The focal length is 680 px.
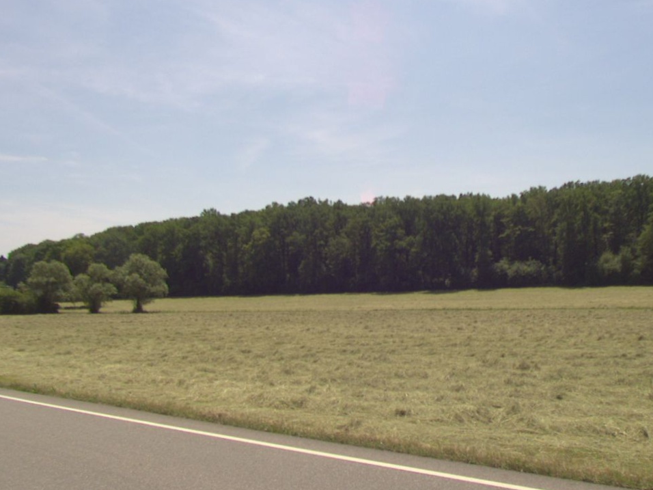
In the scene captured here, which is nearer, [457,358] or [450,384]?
[450,384]

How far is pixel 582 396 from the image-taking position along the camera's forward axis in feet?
56.5

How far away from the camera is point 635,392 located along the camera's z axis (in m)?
17.2

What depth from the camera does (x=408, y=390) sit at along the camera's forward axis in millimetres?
19770

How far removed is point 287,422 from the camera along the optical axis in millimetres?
15532

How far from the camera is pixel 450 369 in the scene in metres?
24.2

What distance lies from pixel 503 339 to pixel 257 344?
16333 millimetres

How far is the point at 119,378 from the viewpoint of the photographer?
26.9 m

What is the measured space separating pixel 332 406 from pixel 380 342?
2855 cm

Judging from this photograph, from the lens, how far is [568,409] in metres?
15.0

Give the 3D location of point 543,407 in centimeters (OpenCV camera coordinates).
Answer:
(509, 369, 1545)

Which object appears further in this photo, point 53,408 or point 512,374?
point 512,374

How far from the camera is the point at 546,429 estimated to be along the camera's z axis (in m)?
12.7

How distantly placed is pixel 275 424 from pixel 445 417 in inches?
154

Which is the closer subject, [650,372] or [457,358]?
[650,372]

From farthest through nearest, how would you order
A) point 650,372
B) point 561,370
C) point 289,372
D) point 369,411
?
1. point 289,372
2. point 561,370
3. point 650,372
4. point 369,411

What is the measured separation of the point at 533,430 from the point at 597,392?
18.6 ft

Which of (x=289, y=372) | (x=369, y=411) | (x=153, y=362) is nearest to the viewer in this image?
(x=369, y=411)

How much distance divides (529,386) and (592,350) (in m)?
14.4

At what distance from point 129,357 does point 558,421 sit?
28099 millimetres

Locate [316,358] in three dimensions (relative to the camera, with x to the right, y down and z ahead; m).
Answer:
(-0.45, 5.33, 32.65)

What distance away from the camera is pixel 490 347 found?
116ft

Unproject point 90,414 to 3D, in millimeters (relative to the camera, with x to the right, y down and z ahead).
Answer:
(-3858, 2710, 11166)
